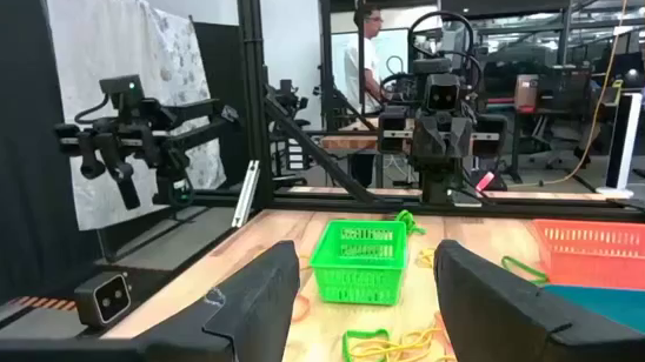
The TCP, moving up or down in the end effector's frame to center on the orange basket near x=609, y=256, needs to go 16.2 cm down.
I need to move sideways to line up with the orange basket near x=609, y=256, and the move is 29.9 cm to the right.
